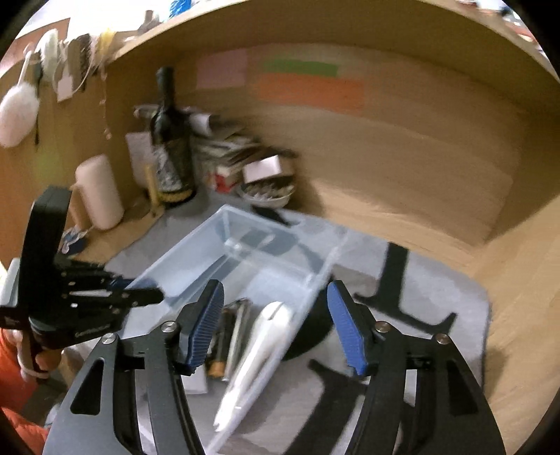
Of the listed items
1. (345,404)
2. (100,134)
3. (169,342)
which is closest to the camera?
(169,342)

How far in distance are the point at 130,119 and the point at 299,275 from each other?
48.5 centimetres

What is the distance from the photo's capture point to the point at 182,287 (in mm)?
267

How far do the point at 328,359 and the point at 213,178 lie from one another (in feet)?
1.164

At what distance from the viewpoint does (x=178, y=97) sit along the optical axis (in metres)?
0.452

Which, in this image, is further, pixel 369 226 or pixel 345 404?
pixel 369 226

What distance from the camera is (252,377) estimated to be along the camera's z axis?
0.160 m

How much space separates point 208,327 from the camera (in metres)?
0.088

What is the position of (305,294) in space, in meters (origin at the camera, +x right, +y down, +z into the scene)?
(0.040, 0.080, 0.271)

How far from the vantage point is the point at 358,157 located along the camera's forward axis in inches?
13.70

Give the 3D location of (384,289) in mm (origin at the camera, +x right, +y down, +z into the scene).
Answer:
(157, 82, 275)

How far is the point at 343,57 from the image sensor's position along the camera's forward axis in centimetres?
25.5

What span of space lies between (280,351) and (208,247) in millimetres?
165

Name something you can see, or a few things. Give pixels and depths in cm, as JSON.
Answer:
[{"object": "pale cylinder", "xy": [99, 192], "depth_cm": 31.5}, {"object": "tube", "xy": [218, 343], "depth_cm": 18.8}]

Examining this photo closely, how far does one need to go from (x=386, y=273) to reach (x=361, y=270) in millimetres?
43

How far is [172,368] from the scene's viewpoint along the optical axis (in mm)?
54

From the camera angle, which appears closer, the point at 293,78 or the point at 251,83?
the point at 293,78

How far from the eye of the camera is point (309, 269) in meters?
0.283
